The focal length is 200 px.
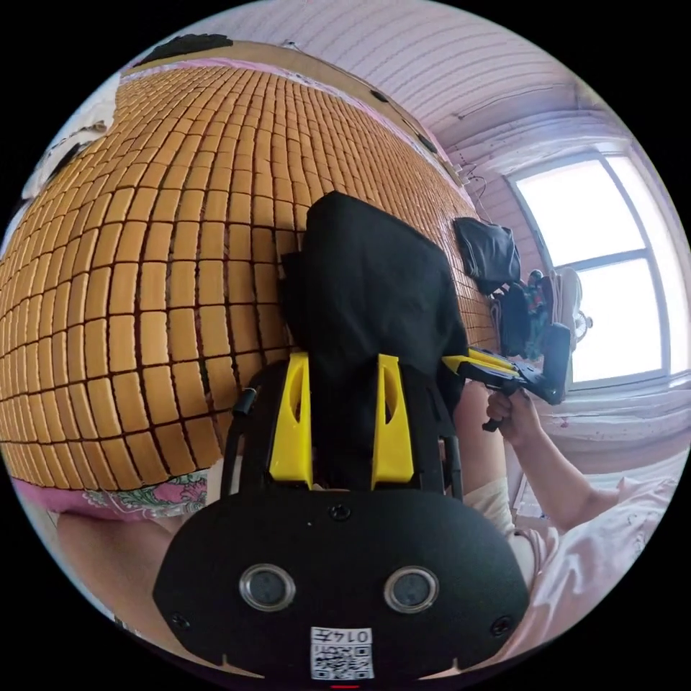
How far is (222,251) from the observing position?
14.3cm

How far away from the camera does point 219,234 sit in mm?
140

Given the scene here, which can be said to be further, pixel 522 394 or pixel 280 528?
pixel 522 394

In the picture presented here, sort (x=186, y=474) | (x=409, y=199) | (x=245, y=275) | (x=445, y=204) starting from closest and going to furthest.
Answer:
(x=186, y=474), (x=245, y=275), (x=409, y=199), (x=445, y=204)

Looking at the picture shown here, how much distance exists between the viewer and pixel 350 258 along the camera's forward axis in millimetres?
139

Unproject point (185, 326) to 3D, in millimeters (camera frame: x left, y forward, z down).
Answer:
(121, 122, -20)

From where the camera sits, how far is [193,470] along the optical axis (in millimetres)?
109

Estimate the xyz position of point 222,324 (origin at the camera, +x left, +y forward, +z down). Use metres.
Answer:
(0.098, 0.141, -0.022)

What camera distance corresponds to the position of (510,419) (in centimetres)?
24.1

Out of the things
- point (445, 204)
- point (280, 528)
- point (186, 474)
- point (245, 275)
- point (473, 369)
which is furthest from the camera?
point (445, 204)

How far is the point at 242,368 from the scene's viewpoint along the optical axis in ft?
0.48

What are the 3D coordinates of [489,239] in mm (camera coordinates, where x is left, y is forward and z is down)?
(-495, 544, -398)

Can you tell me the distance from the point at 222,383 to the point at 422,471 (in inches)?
5.66

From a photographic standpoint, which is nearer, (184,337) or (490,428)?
(184,337)

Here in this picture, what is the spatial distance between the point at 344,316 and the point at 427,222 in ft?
1.58

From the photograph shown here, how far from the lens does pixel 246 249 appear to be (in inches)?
6.17

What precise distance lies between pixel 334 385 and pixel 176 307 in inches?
5.26

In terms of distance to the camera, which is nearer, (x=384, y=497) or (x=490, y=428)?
(x=384, y=497)

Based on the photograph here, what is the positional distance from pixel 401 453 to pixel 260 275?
0.17 metres

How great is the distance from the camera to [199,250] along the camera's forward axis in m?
0.13

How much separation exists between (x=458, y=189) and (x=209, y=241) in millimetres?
1338

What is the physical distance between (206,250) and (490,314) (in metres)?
0.86

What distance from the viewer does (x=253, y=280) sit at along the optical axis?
160mm
